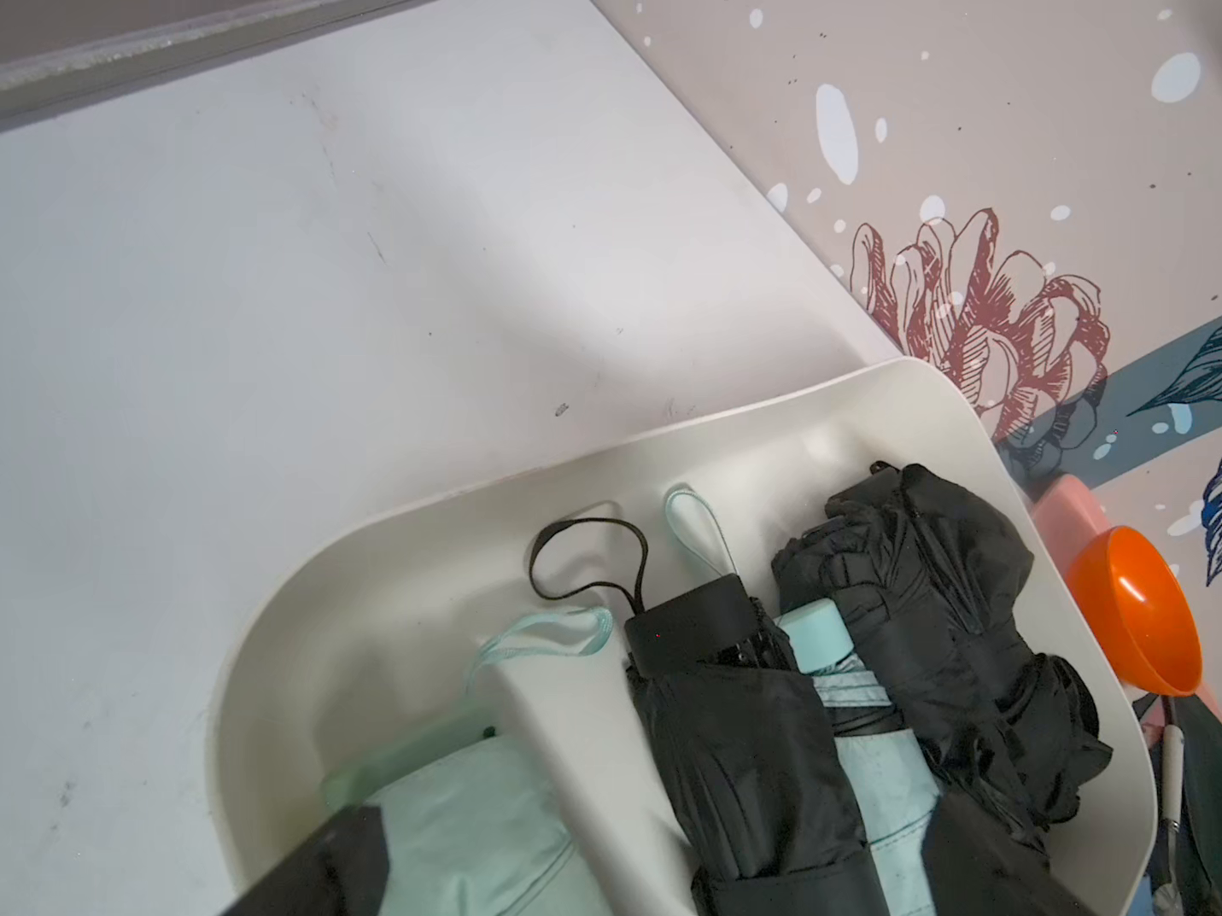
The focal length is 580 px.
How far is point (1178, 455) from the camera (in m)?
0.478
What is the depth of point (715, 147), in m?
0.430
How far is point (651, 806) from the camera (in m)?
0.236
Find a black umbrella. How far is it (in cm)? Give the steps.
Location: (891, 552)
Edge pixels: (833, 497), (1092, 777)
Apparent size = √((1092 − 833)² + (777 − 497)²) = 381 px
True size ≈ 18.7 cm
Distance from the camera = focal length × true size ÷ apparent size = 580 × 18.7 ÷ 381 = 28.5 cm
